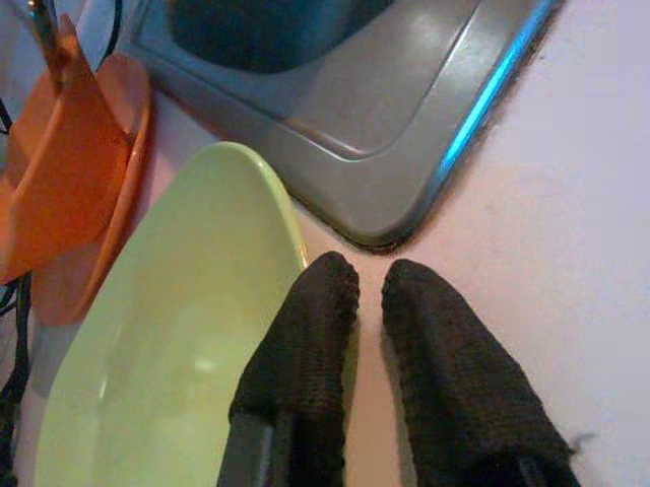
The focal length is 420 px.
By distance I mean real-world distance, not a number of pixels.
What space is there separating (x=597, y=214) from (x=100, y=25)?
495 mm

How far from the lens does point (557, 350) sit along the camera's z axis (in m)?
0.083

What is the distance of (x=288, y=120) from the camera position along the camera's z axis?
0.522 feet

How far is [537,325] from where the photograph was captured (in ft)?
0.284

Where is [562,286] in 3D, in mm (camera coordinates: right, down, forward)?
(49, 8, 86)

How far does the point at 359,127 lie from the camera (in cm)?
13.1

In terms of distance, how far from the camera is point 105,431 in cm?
20.8

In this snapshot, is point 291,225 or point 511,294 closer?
point 511,294

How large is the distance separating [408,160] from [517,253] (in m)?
0.039

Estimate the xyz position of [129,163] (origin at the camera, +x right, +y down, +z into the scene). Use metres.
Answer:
(-0.127, -0.053, 0.265)

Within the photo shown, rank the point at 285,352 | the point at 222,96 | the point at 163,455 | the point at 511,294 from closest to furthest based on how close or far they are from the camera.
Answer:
the point at 285,352 → the point at 511,294 → the point at 163,455 → the point at 222,96

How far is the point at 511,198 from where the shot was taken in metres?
0.097

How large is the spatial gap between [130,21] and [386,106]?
35.5 centimetres

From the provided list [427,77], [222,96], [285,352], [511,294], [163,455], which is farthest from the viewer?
[222,96]

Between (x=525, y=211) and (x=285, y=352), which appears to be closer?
(x=285, y=352)

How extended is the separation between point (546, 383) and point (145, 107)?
0.915 ft

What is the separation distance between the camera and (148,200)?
0.835ft

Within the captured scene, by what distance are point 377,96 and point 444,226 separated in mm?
50

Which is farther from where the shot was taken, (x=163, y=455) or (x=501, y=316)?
(x=163, y=455)

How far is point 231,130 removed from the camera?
190mm

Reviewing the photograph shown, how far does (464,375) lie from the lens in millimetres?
64

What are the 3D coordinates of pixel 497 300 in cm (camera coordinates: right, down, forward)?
(3.8, 1.2, 9.3)
